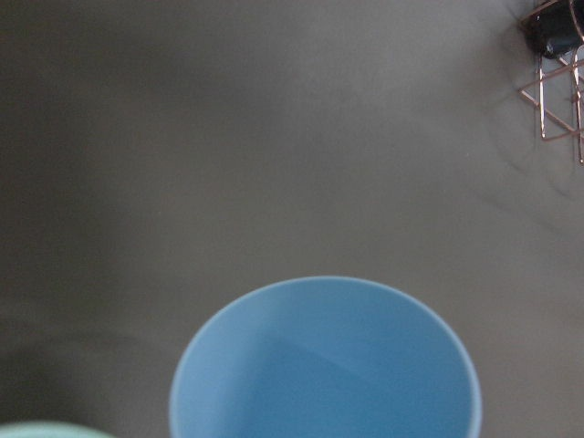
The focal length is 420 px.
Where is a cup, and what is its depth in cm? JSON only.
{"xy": [323, 364], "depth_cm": 15.7}
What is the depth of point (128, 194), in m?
0.225
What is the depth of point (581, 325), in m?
0.464
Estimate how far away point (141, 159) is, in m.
0.231
